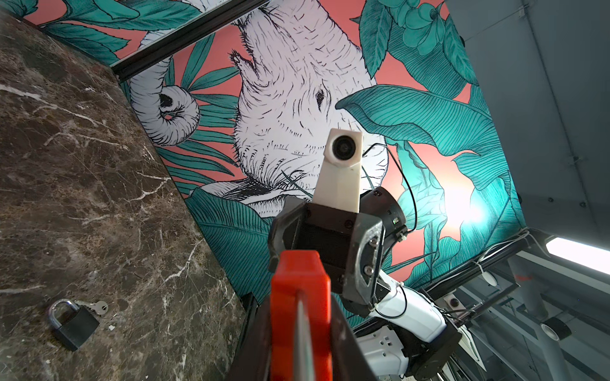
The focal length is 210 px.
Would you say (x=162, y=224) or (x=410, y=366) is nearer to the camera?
(x=410, y=366)

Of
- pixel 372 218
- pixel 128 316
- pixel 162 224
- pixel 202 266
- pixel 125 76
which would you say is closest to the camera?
pixel 372 218

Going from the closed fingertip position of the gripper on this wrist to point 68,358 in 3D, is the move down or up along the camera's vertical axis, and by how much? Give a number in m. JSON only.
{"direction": "down", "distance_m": 0.122}

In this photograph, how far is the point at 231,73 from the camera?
0.642m

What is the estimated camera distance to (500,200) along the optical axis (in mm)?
727

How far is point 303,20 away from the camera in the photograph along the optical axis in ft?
2.102

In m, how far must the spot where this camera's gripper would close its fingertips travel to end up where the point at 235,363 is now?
0.038

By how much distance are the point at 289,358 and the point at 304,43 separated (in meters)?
0.730

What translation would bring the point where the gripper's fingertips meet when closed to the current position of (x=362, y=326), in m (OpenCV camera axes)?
(0.163, 0.284, 0.444)

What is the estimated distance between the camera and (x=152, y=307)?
0.342m

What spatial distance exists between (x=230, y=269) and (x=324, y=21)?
0.774 meters

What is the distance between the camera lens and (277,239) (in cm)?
14.3

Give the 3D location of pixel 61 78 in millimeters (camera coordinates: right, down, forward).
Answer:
(-427, -176, 383)

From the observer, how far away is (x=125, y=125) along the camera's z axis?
0.492 metres

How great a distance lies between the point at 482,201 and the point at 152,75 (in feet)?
3.651

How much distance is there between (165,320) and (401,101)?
77.2 centimetres

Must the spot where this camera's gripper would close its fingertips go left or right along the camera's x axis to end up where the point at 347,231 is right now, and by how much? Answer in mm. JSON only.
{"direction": "right", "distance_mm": 45}

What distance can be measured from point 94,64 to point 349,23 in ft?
2.206

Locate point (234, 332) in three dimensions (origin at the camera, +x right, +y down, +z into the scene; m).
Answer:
(-0.155, 0.335, 0.515)

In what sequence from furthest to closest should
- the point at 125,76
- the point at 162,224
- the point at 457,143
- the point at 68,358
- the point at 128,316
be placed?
the point at 457,143 > the point at 125,76 > the point at 162,224 > the point at 128,316 > the point at 68,358

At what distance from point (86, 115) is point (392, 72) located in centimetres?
76.2

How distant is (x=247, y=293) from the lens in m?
0.697

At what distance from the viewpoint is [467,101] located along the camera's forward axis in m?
0.677

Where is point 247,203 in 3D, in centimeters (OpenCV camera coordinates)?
(-16.2, 5.9, 67.4)

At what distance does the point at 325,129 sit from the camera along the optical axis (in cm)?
66.6

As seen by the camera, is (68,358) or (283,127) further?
(283,127)

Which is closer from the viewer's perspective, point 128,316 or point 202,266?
point 128,316
